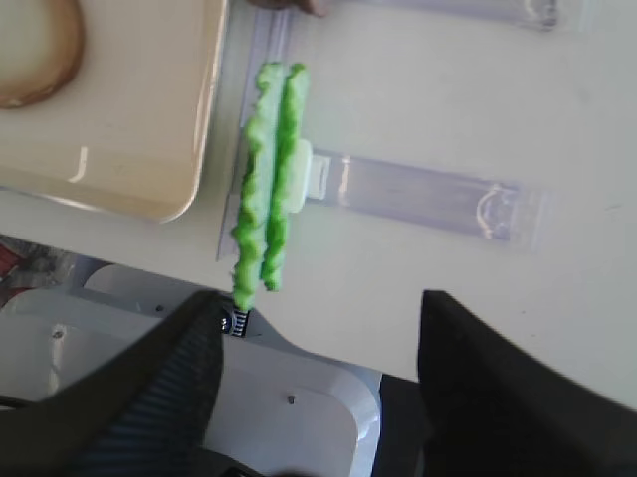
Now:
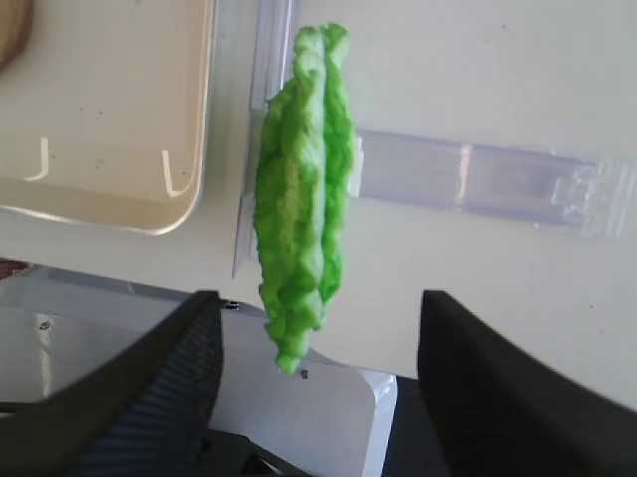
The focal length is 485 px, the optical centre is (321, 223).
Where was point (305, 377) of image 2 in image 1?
[291, 402]
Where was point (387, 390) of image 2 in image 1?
[369, 428]
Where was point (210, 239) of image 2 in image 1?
[202, 235]
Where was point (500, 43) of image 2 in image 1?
[440, 88]
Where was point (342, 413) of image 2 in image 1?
[325, 444]
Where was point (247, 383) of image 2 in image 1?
[236, 405]
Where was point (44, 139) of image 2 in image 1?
[84, 148]
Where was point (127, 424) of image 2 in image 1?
on the gripper
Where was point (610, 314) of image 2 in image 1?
[536, 321]
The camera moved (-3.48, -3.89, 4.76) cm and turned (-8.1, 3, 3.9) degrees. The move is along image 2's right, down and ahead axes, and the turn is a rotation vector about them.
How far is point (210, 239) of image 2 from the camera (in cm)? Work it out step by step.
Same point in image 1: (202, 235)
Lens distortion: small
With the camera's turn undone = (202, 235) rotated by (8.1, -3, -3.9) degrees = (173, 175)
Parallax in y = 175 - 239 = -64 px
Pixels from centre = 175 - 223 = -48 px
Depth = (focal length * move down - pixels from centre * move ahead) / parallax = (485 * (-3.89) - (-48) * 4.76) / (-64) = (-1886.65 - (-228.48)) / (-64) = -1658.17 / (-64) = 25.9 cm
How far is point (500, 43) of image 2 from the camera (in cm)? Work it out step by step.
Same point in image 1: (440, 88)
Lens distortion: small
With the camera's turn undone = (440, 88) rotated by (8.1, -3, -3.9) degrees = (407, 5)
Parallax in x = 407 - 500 = -93 px
Pixels from centre = 407 - 321 = 86 px
Depth = (focal length * move right - pixels from centre * move ahead) / parallax = (485 * (-3.48) - 86 * 4.76) / (-93) = (-1687.8 - 409.36) / (-93) = -2097.16 / (-93) = 22.6 cm
